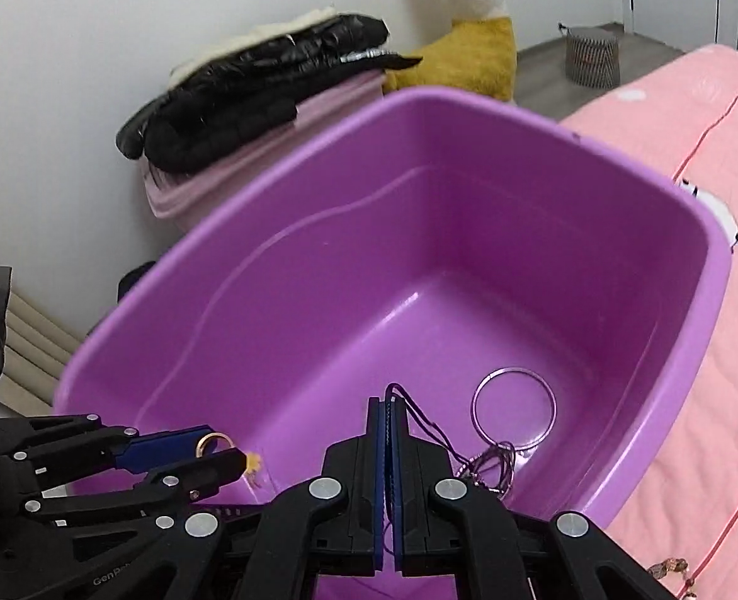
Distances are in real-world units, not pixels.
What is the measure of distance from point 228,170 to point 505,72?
105.6cm

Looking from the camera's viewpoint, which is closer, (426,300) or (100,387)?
(100,387)

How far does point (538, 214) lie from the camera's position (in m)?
0.249

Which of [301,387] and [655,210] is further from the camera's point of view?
[301,387]

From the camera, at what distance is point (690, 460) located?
21.3 cm

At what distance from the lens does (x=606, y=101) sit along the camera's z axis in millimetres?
513

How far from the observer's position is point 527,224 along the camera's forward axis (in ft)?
0.866

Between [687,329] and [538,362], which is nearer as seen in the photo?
[687,329]

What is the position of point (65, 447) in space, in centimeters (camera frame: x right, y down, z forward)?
(-13.8, 6.3, 12.4)

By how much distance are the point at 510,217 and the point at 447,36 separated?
1.304 m

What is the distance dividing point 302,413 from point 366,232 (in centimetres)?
17.0

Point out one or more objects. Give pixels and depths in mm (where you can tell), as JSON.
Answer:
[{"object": "clear bangle", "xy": [514, 409]}, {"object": "purple plastic tub", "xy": [696, 296], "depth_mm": 119}, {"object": "yellow plush toy", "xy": [470, 50], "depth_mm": 1124}, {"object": "dark cord necklace", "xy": [422, 428]}, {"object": "gold ring", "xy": [211, 443]}, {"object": "woven basket", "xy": [592, 53], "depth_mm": 1230}]

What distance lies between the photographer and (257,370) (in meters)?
0.303

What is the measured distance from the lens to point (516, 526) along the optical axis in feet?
0.220

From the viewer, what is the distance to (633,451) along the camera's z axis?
9.9 centimetres

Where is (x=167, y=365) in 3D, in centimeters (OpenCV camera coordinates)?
(-14.2, 4.4, 24.3)

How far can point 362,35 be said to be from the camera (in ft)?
2.785

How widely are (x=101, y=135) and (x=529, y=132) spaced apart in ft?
4.222
